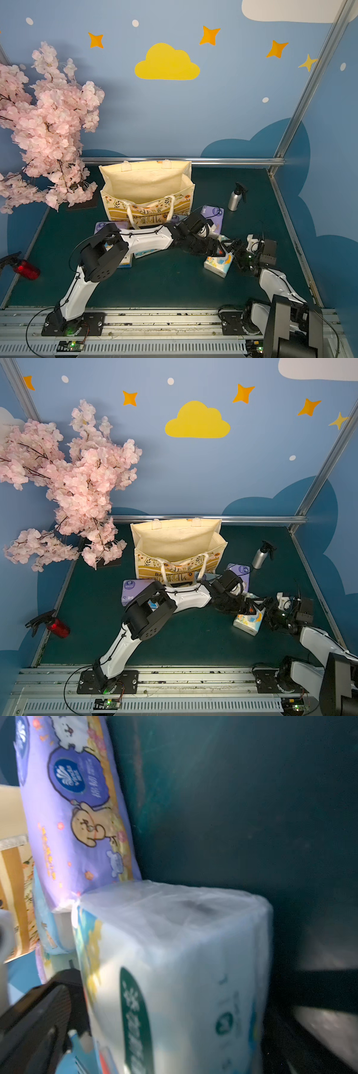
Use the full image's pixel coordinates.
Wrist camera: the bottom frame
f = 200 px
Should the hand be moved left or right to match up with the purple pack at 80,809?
left
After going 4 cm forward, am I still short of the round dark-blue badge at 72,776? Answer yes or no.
yes
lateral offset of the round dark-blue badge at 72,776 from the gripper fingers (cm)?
5.5 to the left
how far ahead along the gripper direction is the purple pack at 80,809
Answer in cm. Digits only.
6.9
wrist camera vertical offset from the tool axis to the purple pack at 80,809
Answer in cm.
7.4 up
